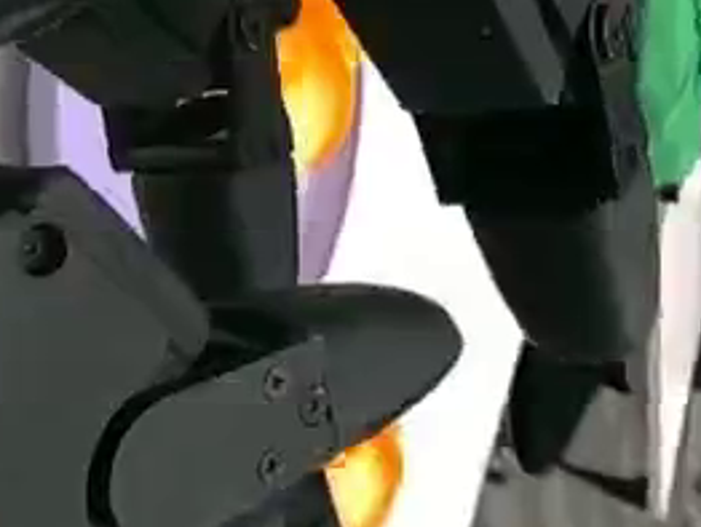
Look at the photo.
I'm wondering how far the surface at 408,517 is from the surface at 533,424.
roughly 125.5 cm
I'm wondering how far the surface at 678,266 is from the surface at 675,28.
roughly 48.9 cm
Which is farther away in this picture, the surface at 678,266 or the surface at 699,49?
the surface at 678,266
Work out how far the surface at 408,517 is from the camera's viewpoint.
roughly 68.0 cm
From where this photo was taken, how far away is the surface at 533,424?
roughly 189.3 cm
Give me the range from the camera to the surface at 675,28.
roughly 96.2 cm
